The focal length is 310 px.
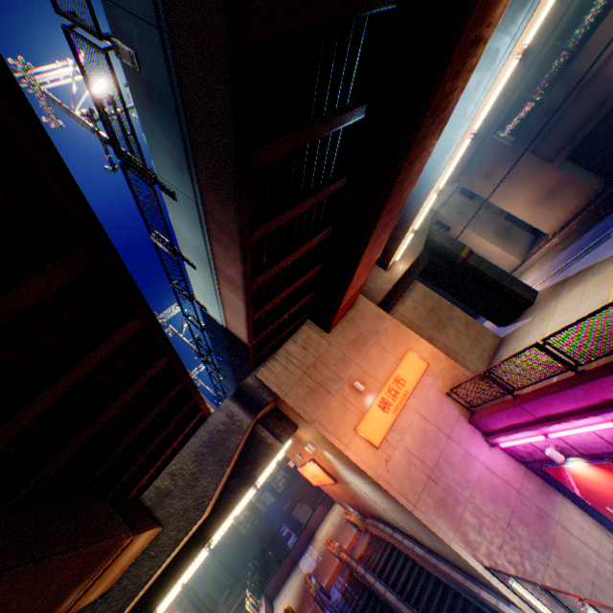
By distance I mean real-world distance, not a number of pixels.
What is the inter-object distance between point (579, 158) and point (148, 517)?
108ft

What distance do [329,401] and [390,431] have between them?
2610mm

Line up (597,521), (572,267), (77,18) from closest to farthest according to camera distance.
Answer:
1. (77,18)
2. (597,521)
3. (572,267)

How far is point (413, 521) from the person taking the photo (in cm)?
1148

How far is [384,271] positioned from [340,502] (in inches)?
604

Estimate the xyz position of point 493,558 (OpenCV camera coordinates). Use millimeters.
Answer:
(6348, 8556, 10391)

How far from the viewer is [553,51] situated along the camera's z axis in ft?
63.6

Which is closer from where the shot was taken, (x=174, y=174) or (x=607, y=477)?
(x=174, y=174)

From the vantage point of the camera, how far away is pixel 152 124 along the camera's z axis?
18.0 feet

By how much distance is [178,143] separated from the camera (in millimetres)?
5352

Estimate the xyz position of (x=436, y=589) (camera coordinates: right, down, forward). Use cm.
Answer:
(510, 1112, 1204)

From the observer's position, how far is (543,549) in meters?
10.7

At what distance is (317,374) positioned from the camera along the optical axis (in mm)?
12891

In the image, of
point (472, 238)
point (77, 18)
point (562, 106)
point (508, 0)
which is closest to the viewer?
point (77, 18)

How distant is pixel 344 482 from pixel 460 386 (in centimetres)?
740

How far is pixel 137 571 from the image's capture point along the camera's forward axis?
9.32 m

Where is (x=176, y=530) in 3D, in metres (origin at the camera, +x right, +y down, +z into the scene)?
(-4.21, 7.26, 9.95)

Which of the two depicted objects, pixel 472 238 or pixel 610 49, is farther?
pixel 472 238

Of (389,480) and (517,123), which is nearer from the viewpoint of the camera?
(389,480)

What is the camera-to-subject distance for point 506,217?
111 feet

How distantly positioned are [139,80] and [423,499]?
1402cm

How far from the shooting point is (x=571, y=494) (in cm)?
1141

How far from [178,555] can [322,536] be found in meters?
16.7
